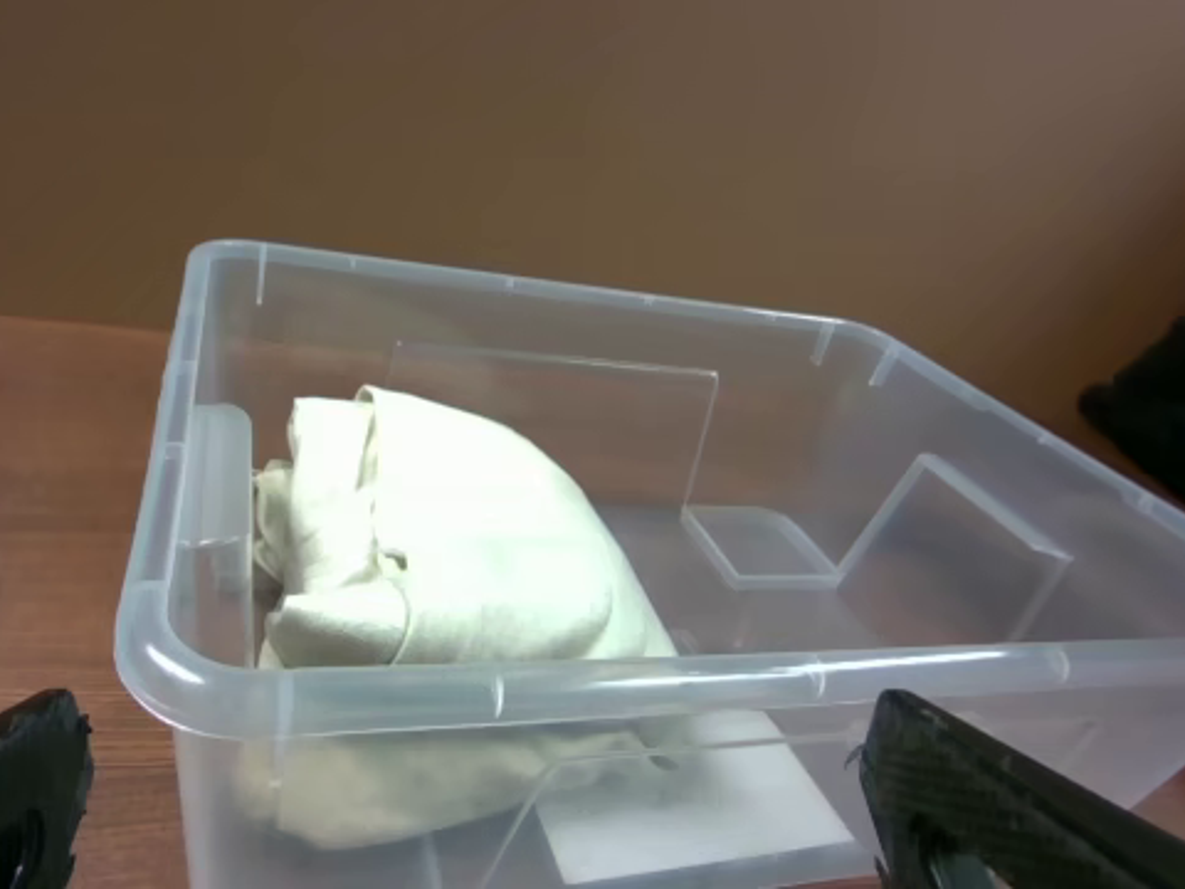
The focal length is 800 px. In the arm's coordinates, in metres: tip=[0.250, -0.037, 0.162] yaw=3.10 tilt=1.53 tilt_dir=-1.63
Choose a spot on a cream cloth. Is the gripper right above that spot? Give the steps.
Cream cloth: at (440, 554)
Spot straight below the gripper: below the image
Gap right in the image ~ 0.006 m
Gap up in the image ~ 0.152 m
Image right, in the arm's axes = (cos(yaw), sin(yaw)) = (cos(3.10), sin(3.10)) = (-0.999, 0.042)
Image up, in the arm's axes = (-sin(yaw), cos(yaw)) = (-0.042, -0.999)
Move = gap right * image right + gap up * image up = 0.006 * (-0.999, 0.042) + 0.152 * (-0.042, -0.999) = (-0.012, -0.152) m
New position = tip + move = (0.250, -0.037) + (-0.012, -0.152) = (0.238, -0.189) m
Distance to move = sqrt((-0.012)**2 + (-0.152)**2) = 0.152 m
Lined up (within 0.02 m)? 0.152 >= 0.02, so no
